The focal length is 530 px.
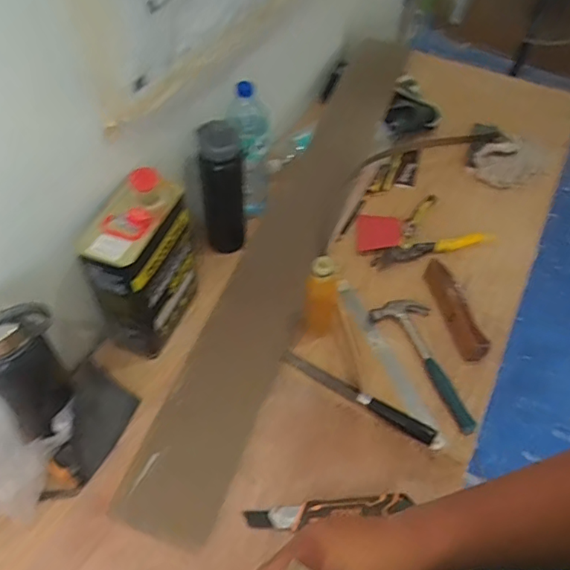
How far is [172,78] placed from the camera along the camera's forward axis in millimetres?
752

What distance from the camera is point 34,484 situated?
27.69 inches

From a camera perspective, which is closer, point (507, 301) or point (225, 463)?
point (225, 463)

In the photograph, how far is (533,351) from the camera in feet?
4.986

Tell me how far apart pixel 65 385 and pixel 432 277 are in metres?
0.625

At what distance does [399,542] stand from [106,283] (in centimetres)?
50.1

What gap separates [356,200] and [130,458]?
64.2 centimetres

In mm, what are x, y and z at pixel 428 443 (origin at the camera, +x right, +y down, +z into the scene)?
(209, 231, 769)

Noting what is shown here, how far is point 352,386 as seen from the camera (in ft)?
2.726

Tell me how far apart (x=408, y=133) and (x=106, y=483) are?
938 mm

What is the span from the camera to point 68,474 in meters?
0.723

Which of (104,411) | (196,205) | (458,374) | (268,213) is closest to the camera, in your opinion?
(104,411)

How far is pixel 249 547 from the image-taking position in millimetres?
683

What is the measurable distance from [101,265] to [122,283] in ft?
0.123

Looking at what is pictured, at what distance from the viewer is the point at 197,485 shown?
723mm

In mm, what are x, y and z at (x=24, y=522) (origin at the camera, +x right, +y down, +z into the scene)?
(-340, 310, 688)

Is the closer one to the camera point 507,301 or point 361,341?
point 361,341

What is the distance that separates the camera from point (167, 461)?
73.8 centimetres

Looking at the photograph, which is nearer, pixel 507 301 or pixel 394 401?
pixel 394 401

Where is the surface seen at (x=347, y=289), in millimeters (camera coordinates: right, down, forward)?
(114, 8, 969)

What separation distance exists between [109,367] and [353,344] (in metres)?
0.409

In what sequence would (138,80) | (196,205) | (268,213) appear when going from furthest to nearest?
(268,213) > (196,205) > (138,80)

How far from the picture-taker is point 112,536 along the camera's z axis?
68.1cm
